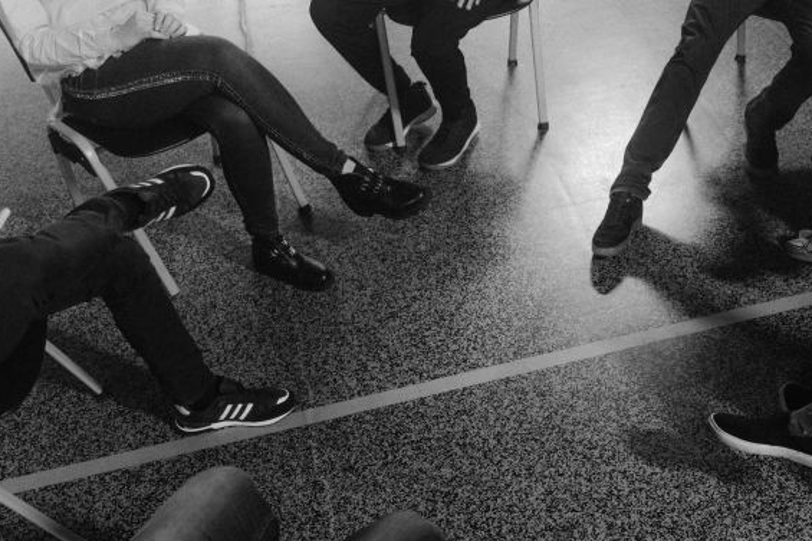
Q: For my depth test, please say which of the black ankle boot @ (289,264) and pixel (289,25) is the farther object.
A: pixel (289,25)
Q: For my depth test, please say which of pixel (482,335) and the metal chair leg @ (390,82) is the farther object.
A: the metal chair leg @ (390,82)
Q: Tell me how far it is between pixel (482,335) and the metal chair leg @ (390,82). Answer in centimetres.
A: 80.3 centimetres
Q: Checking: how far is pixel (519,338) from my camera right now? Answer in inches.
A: 76.1 inches
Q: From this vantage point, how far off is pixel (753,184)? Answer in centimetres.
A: 225.8 centimetres
